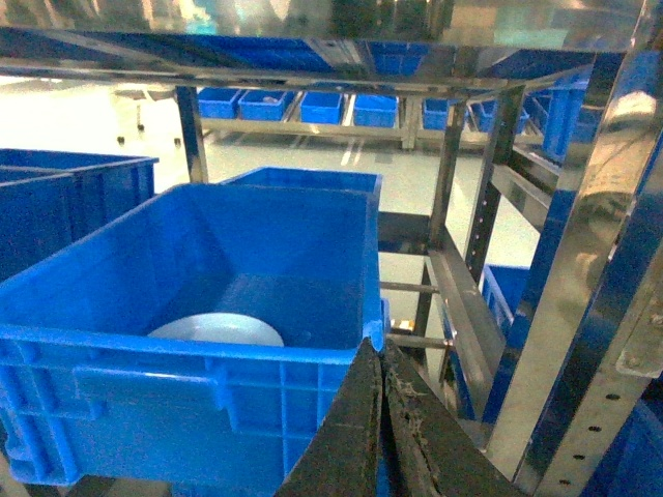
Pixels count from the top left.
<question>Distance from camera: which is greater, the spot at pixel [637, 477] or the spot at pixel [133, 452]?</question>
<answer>the spot at pixel [637, 477]</answer>
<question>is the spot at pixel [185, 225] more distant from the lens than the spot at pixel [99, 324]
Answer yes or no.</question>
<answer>yes</answer>
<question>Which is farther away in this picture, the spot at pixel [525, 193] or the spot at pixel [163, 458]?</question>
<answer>the spot at pixel [525, 193]</answer>
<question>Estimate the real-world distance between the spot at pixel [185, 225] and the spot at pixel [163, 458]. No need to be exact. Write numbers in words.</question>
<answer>seventeen inches</answer>
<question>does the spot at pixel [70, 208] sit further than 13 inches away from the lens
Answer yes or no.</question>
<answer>yes</answer>
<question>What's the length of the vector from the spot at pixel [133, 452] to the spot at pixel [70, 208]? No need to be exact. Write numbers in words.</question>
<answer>twenty-six inches</answer>
